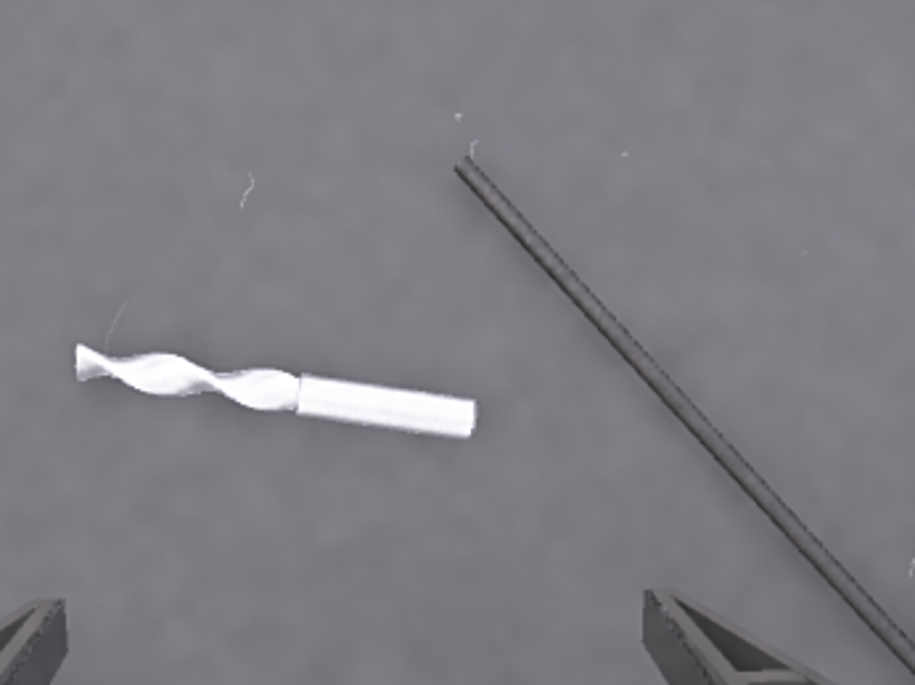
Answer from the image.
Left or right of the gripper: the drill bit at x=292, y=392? left
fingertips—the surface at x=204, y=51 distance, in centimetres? 16.7 centimetres
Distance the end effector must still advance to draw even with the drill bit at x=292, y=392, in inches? 4.0 inches
